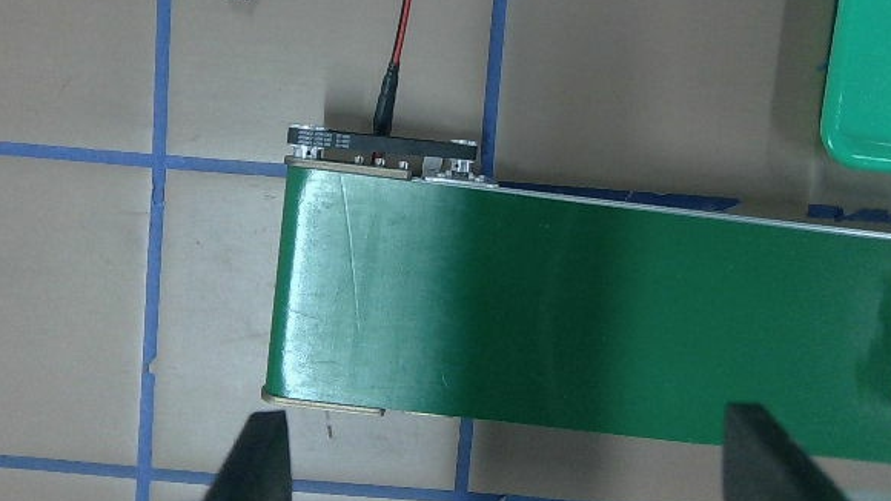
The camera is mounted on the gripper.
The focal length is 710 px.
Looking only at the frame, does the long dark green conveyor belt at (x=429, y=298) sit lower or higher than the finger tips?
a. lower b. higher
b

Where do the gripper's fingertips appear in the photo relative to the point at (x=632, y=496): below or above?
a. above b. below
a

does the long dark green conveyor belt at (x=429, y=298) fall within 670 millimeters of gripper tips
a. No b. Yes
b

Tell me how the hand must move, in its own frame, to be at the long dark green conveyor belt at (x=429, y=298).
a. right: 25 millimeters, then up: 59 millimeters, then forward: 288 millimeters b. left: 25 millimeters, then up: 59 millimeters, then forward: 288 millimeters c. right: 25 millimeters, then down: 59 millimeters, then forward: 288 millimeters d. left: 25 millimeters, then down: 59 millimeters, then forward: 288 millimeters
d

